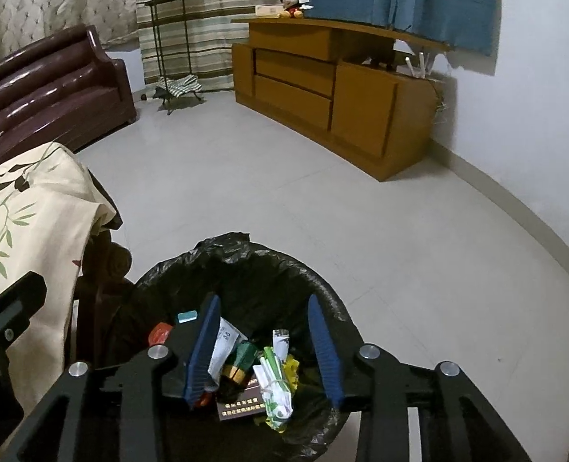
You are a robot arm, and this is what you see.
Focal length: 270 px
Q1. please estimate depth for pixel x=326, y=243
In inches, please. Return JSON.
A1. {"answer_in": 37.3}

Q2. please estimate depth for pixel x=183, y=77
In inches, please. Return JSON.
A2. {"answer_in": 74.3}

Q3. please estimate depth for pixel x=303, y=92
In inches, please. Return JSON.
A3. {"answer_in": 51.8}

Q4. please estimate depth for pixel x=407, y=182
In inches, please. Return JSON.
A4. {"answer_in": 48.5}

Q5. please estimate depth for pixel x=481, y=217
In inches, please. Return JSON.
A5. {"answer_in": 42.6}

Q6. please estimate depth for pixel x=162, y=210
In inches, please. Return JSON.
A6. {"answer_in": 41.6}

